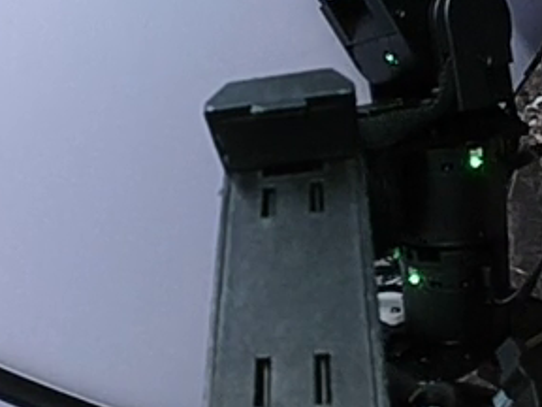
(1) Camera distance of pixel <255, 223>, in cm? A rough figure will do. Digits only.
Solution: 11
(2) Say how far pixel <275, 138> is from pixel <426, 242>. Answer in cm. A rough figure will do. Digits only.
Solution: 19
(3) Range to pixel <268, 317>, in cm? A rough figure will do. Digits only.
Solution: 10
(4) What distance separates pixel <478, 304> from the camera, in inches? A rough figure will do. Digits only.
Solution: 12
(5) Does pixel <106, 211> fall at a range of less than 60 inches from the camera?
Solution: Yes.
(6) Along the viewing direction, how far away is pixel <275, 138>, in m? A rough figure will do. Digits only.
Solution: 0.12
